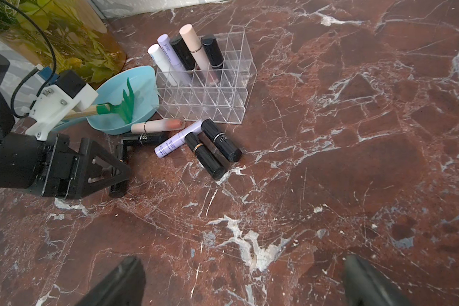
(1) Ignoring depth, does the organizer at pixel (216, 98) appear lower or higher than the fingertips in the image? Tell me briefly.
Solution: In the image, the organizer at pixel (216, 98) appears higher than the fingertips.
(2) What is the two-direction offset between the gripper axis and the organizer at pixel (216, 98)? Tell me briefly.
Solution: It's 1.7 inches to the left and 1.4 inches down.
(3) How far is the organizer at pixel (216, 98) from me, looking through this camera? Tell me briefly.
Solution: I'd say 14.6 inches.
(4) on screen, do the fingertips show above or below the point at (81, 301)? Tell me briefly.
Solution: The fingertips appear above the point at (81, 301) in the photo.
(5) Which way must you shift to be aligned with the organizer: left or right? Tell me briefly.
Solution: Pretty sure it's left.
